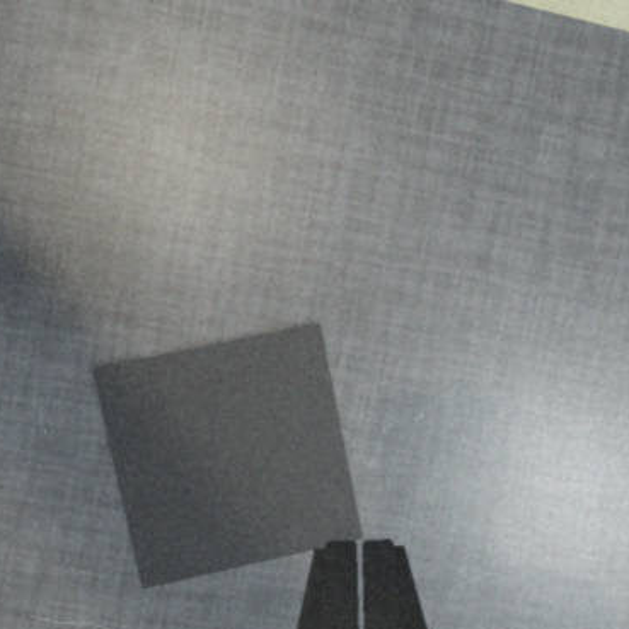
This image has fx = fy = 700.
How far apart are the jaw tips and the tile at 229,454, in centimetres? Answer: 12.8
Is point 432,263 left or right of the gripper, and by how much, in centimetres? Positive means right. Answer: 2.7
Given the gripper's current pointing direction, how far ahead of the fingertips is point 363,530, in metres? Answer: 0.119
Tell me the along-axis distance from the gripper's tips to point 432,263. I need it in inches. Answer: 5.4
